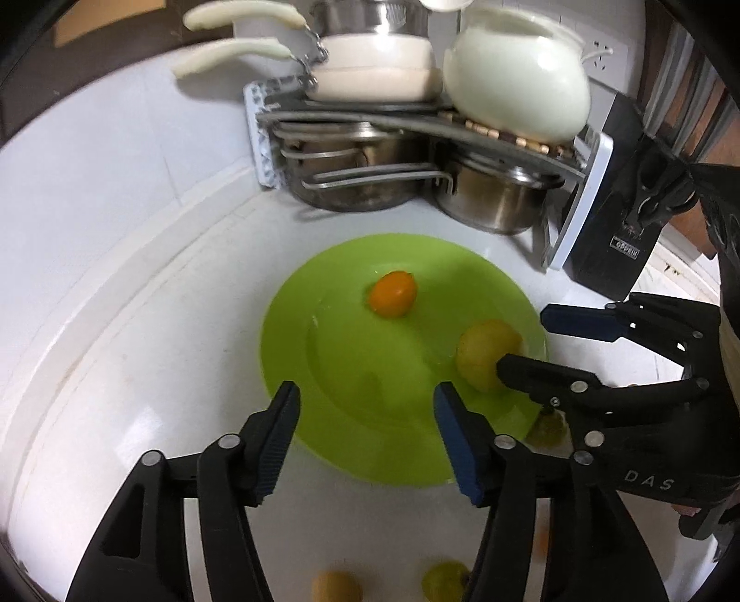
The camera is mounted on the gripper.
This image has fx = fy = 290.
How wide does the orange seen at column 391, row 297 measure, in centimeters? Looks like 3.3 cm.
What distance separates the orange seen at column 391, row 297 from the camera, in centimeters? The depth is 21.7 cm.
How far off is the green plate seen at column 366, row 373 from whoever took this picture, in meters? Roughly 0.198 m from the viewpoint.
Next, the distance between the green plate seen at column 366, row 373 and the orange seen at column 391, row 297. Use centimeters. Roughly 6.0 cm.
